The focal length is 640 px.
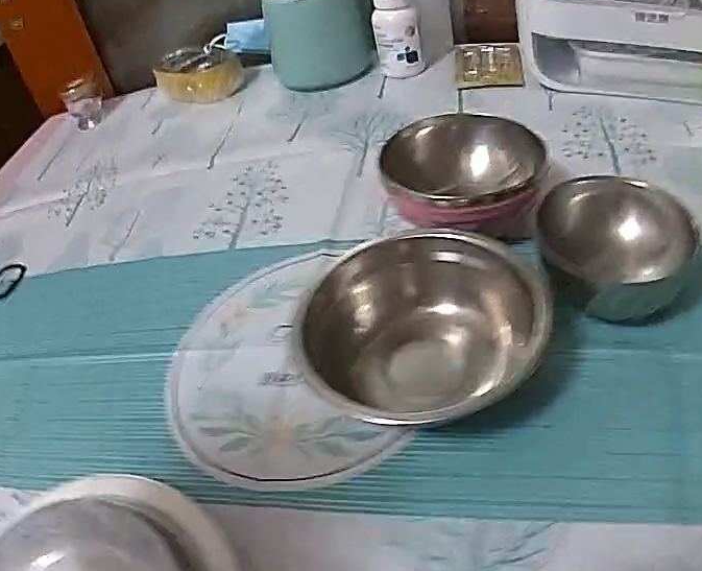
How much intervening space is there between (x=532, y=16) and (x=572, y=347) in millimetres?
353

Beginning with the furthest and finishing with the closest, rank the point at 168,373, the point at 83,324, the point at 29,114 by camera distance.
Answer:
the point at 29,114, the point at 83,324, the point at 168,373

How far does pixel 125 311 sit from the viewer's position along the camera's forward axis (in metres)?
0.505

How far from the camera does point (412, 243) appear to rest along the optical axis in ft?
1.342

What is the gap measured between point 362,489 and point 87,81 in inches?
28.09

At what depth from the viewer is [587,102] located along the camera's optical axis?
1.964ft

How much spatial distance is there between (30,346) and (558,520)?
17.62 inches

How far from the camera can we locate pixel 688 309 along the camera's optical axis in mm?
387

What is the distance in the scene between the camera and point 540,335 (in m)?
0.333

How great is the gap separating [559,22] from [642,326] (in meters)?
0.323

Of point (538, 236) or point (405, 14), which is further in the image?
point (405, 14)

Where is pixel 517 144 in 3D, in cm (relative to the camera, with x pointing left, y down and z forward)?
(-12.0, -10.9, 45.8)

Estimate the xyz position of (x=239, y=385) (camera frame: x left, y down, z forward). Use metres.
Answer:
(0.075, 0.065, 0.417)

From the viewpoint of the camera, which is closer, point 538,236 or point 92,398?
point 538,236

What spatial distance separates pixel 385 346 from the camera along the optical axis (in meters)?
0.408

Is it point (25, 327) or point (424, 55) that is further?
point (424, 55)

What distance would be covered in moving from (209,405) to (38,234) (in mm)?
371

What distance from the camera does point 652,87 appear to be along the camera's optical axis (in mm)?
581

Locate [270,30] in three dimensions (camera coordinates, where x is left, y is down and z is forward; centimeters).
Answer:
(9.4, -29.3, 68.3)

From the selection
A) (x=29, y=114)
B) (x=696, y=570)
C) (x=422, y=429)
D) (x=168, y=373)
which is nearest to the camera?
(x=696, y=570)

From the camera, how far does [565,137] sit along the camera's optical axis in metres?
0.556

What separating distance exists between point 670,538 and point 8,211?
2.521 feet

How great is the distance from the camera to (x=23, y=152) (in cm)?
84.1
